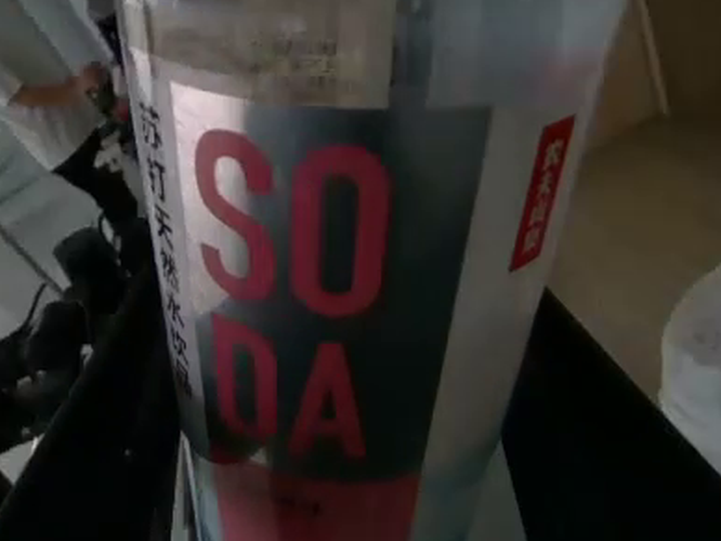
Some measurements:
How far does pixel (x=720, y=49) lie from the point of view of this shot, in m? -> 0.923
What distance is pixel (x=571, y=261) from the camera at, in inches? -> 31.7
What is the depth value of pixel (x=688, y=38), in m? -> 0.907
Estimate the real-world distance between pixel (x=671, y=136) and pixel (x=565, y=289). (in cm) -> 31.2
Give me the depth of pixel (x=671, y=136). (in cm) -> 90.8
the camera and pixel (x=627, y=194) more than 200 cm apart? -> Nope
